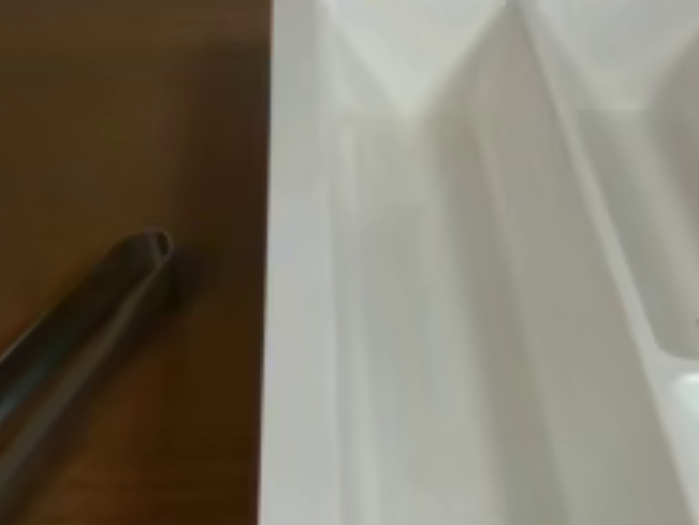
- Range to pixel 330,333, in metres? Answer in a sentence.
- In camera coordinates, pixel 330,333 has a depth of 0.261 m.
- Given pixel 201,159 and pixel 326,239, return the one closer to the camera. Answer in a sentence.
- From the camera's viewpoint, the closer of pixel 201,159 and pixel 326,239 is pixel 326,239.
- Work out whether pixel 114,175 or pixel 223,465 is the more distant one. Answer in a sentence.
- Comparing how far pixel 114,175 and pixel 223,465 are from the camera, the farther is pixel 114,175.
